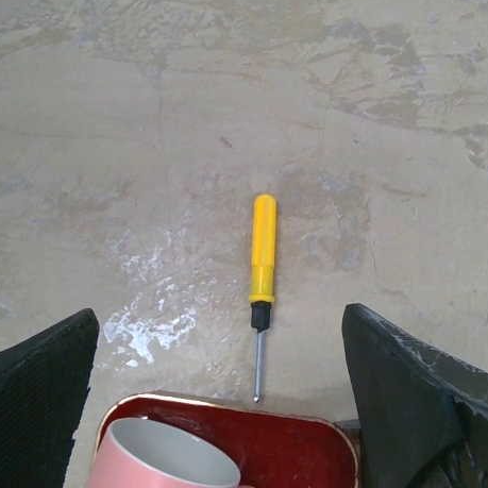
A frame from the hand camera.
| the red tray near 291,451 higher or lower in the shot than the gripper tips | Lower. |
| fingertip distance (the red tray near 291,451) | 19.2 cm. |
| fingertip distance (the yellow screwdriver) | 19.9 cm. |
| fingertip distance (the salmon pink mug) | 14.8 cm. |
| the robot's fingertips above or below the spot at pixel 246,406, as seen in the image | Above. |
